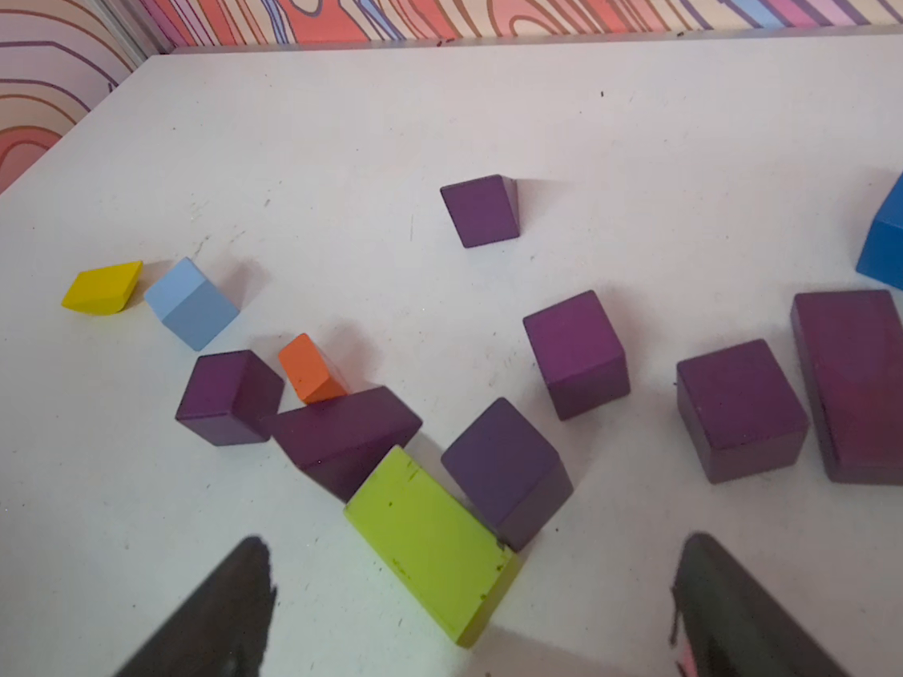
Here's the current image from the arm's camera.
Q1. How far am I from the lime block, measured at the fingertips? A rough figure will do. Don't use digits.
A1. Ten centimetres.

